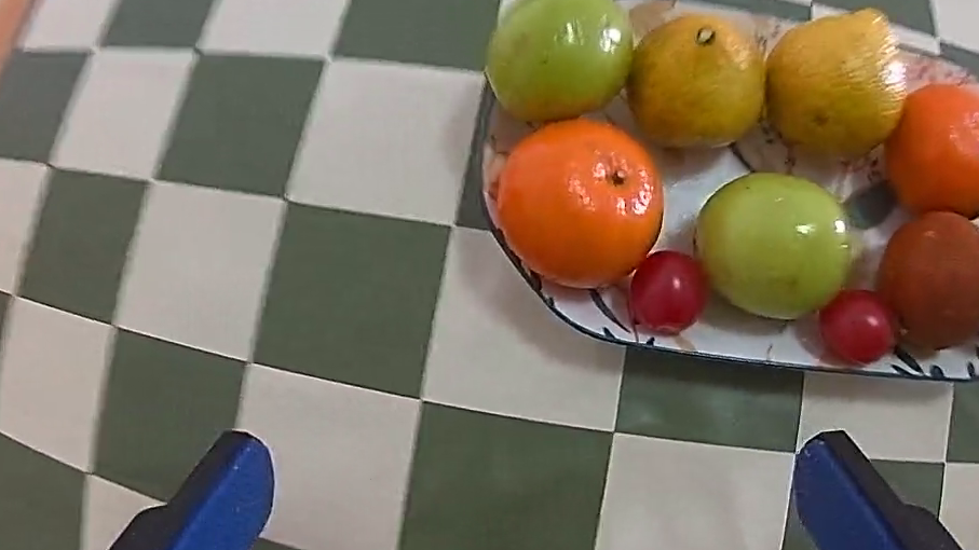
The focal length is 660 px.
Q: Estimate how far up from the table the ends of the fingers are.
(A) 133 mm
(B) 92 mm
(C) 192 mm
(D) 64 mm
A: A
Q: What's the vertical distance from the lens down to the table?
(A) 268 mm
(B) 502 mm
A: A
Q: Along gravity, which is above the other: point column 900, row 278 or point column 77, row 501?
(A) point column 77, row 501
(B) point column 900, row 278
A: B
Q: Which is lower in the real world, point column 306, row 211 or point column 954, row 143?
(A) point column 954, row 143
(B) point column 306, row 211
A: B
